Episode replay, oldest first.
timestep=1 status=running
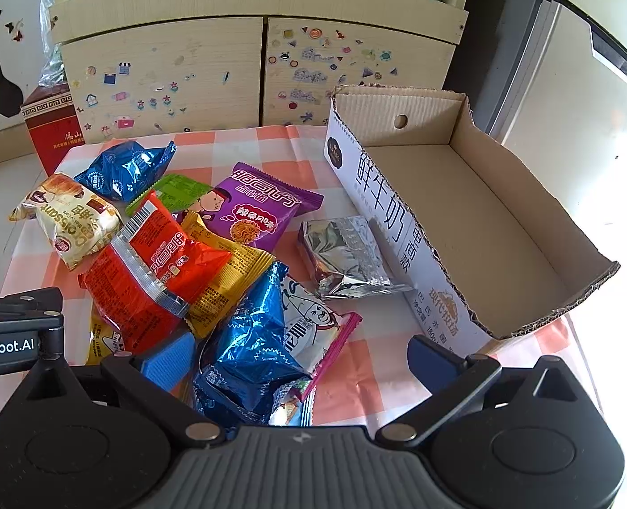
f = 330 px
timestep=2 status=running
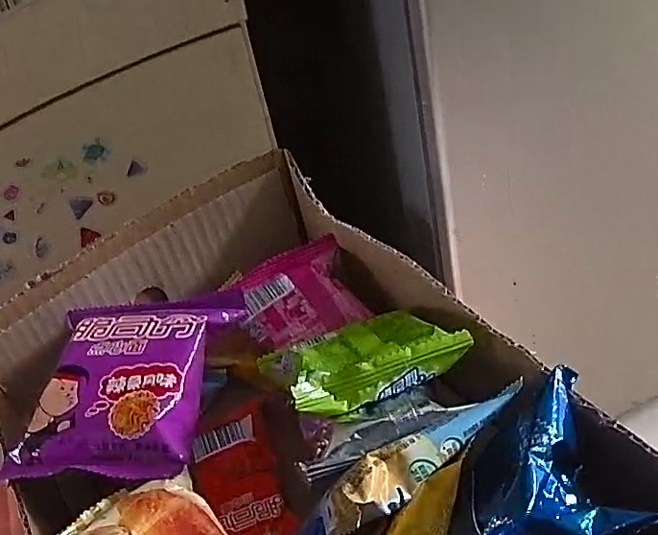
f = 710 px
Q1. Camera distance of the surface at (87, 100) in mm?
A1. 391

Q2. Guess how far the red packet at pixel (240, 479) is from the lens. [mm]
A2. 278

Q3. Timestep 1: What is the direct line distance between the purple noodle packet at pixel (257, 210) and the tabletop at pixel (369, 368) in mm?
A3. 145

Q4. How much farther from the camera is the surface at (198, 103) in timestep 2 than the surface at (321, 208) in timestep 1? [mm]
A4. 103

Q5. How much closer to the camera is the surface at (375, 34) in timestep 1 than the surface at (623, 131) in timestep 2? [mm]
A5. 66

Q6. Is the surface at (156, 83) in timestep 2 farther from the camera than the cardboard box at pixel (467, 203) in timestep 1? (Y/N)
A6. Y.

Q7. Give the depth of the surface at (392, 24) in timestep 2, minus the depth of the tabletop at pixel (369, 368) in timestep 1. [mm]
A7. 198

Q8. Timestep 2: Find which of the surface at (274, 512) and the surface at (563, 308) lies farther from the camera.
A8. surface at (563, 308)

